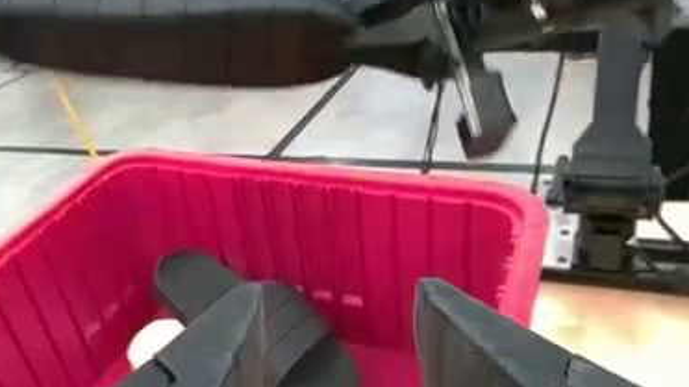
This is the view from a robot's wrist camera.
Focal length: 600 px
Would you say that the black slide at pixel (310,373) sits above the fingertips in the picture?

No.

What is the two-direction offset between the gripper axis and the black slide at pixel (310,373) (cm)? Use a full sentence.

The in-plane displacement from the gripper axis to the black slide at pixel (310,373) amounts to 1.4 cm to the right and 26.4 cm down.

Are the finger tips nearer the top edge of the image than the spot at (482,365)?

Yes.

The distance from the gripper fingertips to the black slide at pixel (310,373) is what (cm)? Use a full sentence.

The black slide at pixel (310,373) sits 42.7 cm from the gripper's fingertips.

